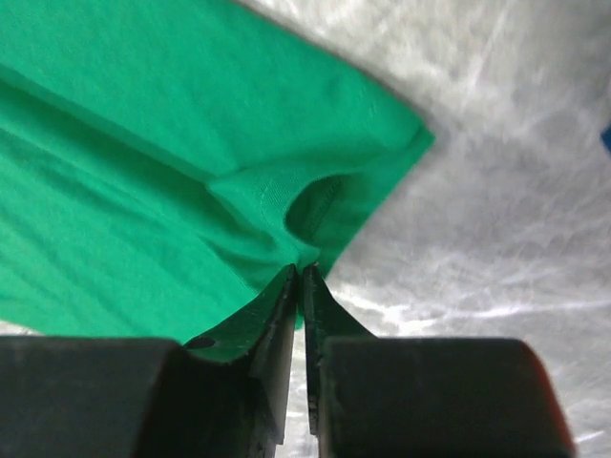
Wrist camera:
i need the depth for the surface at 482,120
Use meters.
Maybe 0.122 m.
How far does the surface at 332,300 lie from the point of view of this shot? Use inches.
Looks like 4.1 in.
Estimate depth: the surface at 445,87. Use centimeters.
Approximately 11.8 cm.
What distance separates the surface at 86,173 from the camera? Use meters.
Around 0.177 m.
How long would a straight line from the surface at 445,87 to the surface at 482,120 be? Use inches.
Around 0.7 in.
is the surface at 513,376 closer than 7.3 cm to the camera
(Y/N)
Y.
